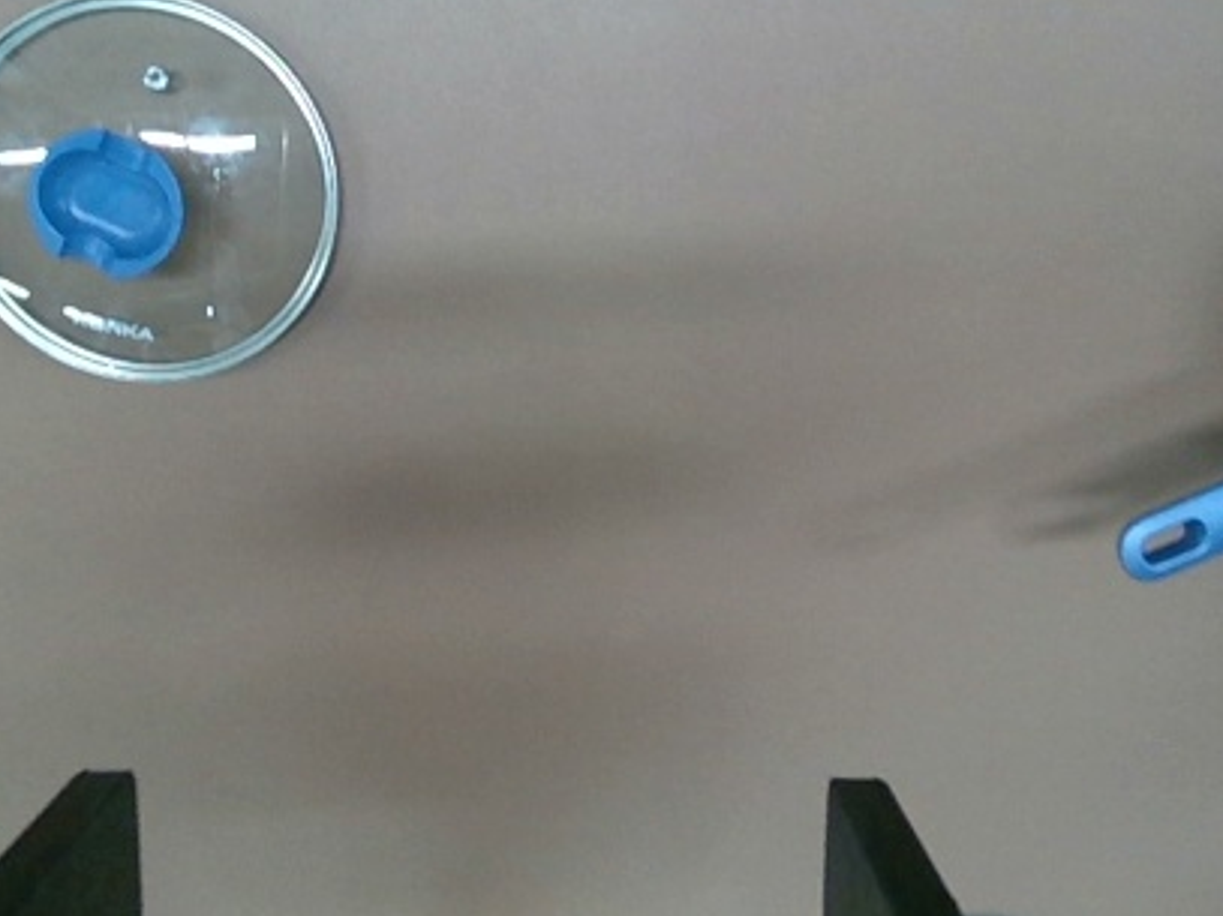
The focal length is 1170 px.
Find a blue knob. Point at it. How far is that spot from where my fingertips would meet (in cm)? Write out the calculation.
Where the fingertips would meet: pixel (489, 798), depth ≈ 16.4 cm
Blue knob: pixel (109, 202), depth ≈ 46.2 cm
Forward = object depth - fingertip depth = 46.2 - 16.4 = 29.8 cm
Right of the fingertips ≈ -17.0 cm
Down from the fingertips ≈ -12.4 cm
Distance = sqrt(forward^2 + right^2 + down^2) = sqrt(29.8^2 + (-17.0)^2 + (-12.4)^2) = 36.5 cm
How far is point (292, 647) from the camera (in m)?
0.574
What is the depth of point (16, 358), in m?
0.531
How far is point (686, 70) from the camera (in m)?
0.516
